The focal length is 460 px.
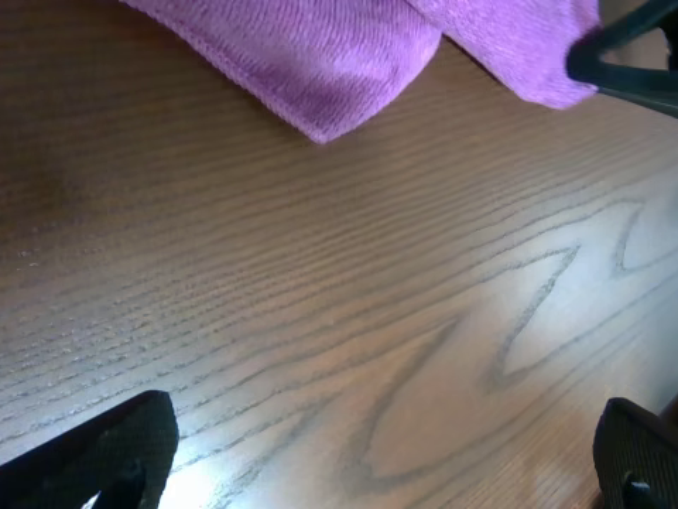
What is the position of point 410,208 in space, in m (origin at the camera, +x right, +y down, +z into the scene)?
(0.033, -0.021, 0.211)

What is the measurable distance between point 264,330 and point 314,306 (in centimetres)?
2.2

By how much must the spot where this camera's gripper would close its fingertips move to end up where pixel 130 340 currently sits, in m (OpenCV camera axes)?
(-0.076, -0.006, 0.061)

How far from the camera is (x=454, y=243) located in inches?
8.90

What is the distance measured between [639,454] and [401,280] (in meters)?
0.140

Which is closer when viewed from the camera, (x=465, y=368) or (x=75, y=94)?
(x=75, y=94)

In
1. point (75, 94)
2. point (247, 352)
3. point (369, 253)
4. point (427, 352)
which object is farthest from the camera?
point (427, 352)

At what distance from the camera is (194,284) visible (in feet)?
0.542

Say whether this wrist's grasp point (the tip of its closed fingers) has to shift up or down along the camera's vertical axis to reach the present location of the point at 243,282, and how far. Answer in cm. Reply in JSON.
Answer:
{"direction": "up", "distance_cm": 2.4}

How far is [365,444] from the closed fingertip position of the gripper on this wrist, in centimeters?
12.5

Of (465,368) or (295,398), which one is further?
(465,368)

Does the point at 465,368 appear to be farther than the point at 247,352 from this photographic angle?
Yes

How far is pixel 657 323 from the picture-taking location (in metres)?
0.349

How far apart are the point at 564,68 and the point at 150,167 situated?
205 mm

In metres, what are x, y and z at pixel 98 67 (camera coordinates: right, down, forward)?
(-0.073, -0.057, 0.146)

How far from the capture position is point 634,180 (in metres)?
0.313

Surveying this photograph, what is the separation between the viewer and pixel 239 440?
0.178 metres

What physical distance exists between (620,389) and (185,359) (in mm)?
317

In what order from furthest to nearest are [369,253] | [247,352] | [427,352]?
[427,352]
[369,253]
[247,352]

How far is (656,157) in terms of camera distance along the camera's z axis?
326 mm

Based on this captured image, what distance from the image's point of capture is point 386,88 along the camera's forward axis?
7.27 inches

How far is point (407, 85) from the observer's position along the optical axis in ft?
0.670

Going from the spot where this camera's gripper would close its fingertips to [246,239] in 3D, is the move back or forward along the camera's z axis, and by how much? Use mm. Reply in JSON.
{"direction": "forward", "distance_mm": 78}

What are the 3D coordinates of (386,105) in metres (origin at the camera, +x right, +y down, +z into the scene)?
(0.021, -0.065, 0.199)

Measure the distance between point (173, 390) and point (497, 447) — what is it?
0.187 metres

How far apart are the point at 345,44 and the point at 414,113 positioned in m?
0.052

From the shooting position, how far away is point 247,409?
0.586 feet
